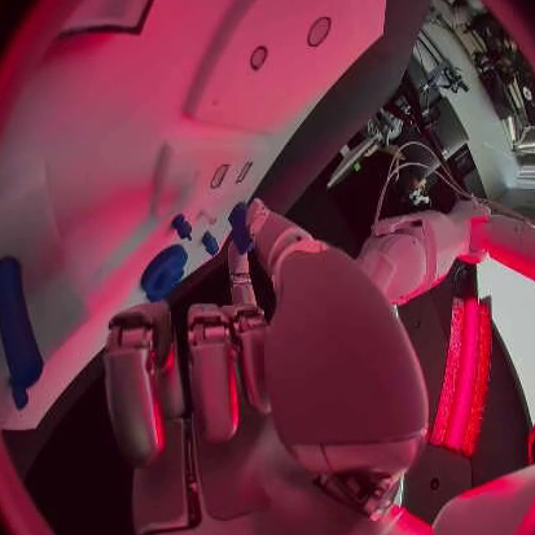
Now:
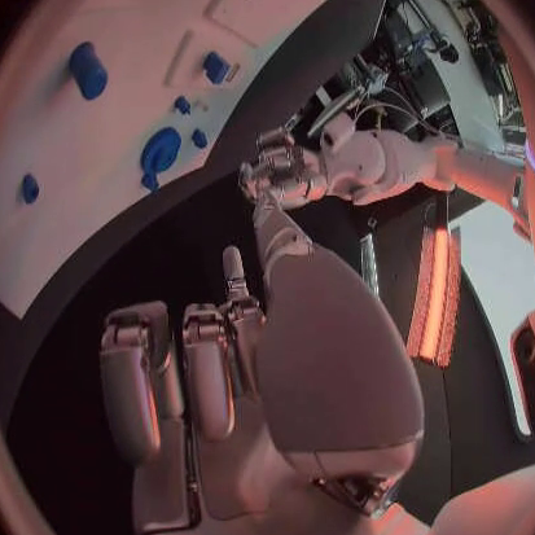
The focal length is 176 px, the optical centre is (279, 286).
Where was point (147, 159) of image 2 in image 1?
[148, 283]
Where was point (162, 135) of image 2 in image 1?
[163, 258]
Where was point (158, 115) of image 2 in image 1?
[154, 242]
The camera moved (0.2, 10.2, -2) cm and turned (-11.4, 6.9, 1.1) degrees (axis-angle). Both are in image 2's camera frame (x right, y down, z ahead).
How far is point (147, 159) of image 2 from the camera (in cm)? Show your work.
In image 1: (148, 283)
Lens distortion: too large to triangulate
Depth ~ 16.3 cm
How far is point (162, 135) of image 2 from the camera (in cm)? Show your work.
In image 1: (163, 258)
Lens distortion: too large to triangulate
Depth ~ 16.1 cm
